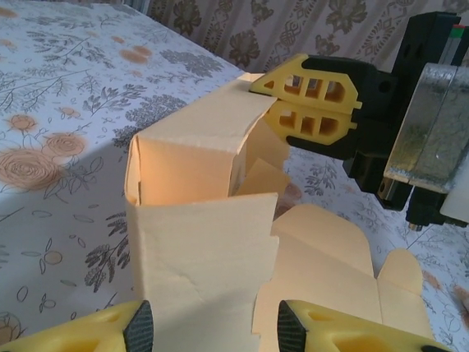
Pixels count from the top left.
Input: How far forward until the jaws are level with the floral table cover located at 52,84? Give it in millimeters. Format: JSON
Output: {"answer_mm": 259}
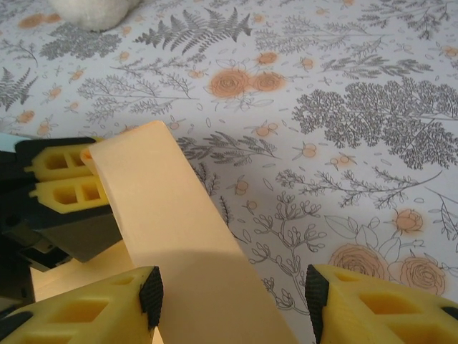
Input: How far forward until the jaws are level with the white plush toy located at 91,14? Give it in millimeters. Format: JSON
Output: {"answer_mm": 338}
